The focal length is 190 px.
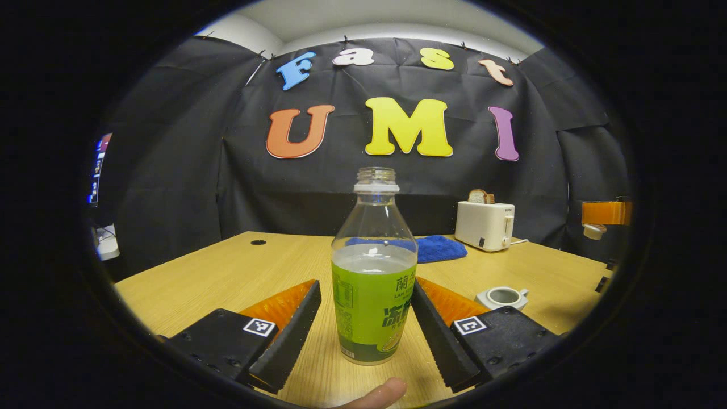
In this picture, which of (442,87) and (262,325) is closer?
(262,325)

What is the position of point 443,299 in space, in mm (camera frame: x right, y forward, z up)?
(58, 103, -75)

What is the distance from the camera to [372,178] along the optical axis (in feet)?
0.39

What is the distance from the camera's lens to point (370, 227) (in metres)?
0.11

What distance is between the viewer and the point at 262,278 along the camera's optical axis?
0.27 metres

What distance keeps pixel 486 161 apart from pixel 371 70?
0.68 m

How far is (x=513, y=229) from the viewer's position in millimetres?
553

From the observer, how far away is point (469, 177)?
0.58 meters

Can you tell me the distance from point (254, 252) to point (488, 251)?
2.108 ft

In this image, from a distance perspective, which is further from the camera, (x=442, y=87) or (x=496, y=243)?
(x=442, y=87)

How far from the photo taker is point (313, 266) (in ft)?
1.14

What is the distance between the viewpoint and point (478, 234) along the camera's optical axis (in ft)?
1.46

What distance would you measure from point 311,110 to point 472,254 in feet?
2.69

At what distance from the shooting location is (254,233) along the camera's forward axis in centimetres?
58.6

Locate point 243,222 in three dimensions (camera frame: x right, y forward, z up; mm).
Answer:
(-508, 644, -76)

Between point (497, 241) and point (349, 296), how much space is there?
0.48m

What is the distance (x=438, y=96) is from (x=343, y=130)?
1.451 feet

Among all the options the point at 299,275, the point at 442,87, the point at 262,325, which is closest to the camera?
the point at 262,325

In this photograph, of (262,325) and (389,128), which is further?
(389,128)

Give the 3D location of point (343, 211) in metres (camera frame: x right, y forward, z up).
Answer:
(-0.066, 0.613, -0.017)

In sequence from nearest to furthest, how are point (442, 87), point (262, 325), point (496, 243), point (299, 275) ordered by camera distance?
point (262, 325)
point (299, 275)
point (496, 243)
point (442, 87)

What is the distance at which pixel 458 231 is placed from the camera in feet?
1.81

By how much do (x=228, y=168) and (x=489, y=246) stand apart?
1.03 metres
